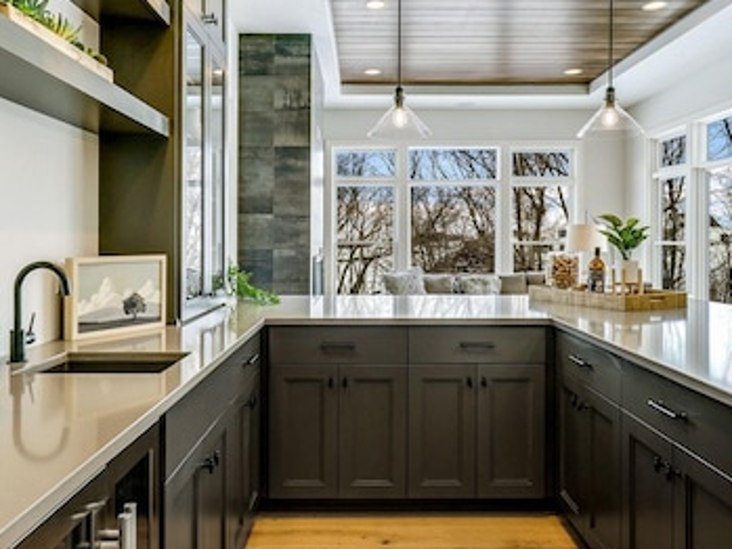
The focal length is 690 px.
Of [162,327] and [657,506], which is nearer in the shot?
[657,506]

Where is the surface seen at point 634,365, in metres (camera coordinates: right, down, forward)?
(0.83, 0.28, 2.16)

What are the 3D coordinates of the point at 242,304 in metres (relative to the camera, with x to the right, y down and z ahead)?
(-0.65, 0.15, 3.63)

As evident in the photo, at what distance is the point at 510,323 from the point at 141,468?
195 centimetres

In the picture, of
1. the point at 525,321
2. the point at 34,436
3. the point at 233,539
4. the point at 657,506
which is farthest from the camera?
the point at 525,321

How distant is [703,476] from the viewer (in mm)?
1695

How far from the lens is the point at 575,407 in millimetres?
2734

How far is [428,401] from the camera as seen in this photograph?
3028 mm

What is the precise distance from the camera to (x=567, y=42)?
5.94m

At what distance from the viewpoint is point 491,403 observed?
303cm

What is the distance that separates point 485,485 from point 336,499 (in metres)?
0.65

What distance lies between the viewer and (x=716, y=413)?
162 centimetres

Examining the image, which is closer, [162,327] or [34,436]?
[34,436]

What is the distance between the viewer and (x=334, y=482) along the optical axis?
3.04m

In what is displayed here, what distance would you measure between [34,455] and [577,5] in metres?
4.90

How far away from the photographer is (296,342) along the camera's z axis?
3.01 m

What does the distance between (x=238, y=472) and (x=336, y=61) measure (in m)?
4.59

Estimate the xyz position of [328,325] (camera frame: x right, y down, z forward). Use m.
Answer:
(-0.16, 0.22, 3.00)

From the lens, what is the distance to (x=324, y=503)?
10.3ft

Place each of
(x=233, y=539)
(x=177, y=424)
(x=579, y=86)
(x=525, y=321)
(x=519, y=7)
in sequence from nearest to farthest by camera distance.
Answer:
(x=177, y=424), (x=233, y=539), (x=525, y=321), (x=519, y=7), (x=579, y=86)

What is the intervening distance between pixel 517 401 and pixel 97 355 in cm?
179

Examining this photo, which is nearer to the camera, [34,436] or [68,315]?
[34,436]

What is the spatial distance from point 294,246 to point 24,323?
3295mm
